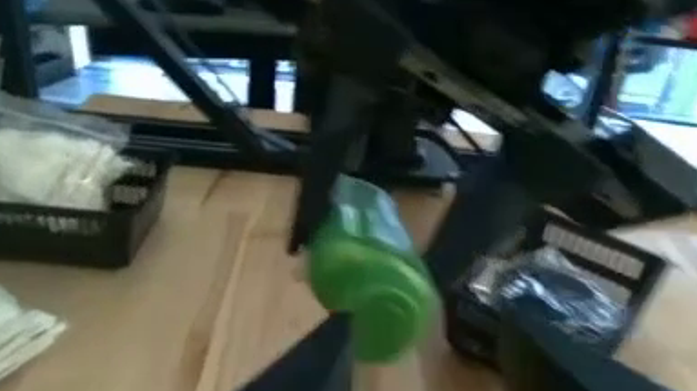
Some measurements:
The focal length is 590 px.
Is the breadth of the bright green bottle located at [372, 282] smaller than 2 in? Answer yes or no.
yes
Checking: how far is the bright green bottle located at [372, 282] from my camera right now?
14.6 cm
